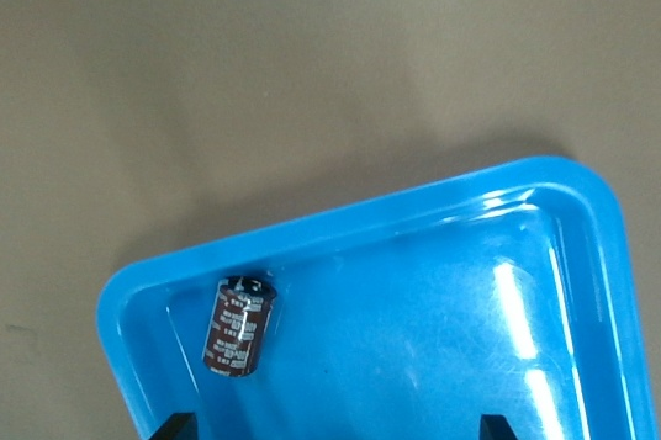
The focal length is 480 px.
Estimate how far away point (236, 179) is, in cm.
25.3
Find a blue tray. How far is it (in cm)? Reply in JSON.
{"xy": [587, 329], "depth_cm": 24.0}
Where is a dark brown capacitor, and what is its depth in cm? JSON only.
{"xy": [239, 325], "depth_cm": 23.8}
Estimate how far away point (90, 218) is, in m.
0.267
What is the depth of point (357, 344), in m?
0.265
